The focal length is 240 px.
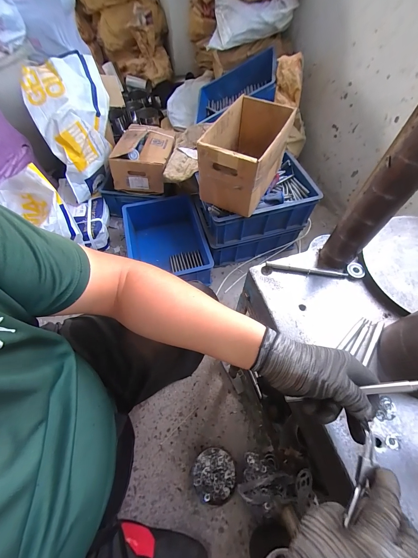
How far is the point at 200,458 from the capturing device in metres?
0.701

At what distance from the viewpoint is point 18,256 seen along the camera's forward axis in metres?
0.241

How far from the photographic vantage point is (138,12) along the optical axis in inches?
52.98

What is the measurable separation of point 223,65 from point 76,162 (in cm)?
85.2

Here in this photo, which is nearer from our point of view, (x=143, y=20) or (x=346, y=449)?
(x=346, y=449)

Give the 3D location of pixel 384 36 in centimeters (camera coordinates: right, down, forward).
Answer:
(59.4, -82.2, 81.9)

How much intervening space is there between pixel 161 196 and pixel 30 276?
2.835 ft

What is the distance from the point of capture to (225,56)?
1.147 meters

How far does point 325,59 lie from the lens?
1108 millimetres

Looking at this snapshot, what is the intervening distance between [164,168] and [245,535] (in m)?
1.166

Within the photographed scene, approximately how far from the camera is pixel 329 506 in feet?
0.854

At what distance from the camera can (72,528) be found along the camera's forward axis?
10.61 inches

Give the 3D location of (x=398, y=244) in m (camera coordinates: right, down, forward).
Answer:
(0.402, -0.072, 0.512)

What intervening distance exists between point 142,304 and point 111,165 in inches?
33.17

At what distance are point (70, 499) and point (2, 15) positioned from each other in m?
1.604

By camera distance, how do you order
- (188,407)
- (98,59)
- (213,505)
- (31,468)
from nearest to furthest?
(31,468), (213,505), (188,407), (98,59)

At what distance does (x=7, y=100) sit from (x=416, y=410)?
164.7 cm

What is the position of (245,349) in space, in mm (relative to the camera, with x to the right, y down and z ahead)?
(49, 94, 324)

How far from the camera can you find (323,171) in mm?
1239

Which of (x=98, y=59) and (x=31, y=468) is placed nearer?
(x=31, y=468)

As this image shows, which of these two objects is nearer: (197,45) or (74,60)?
(74,60)

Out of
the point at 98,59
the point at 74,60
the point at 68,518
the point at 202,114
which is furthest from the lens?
the point at 98,59

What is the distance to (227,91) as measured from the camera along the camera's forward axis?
1.234m
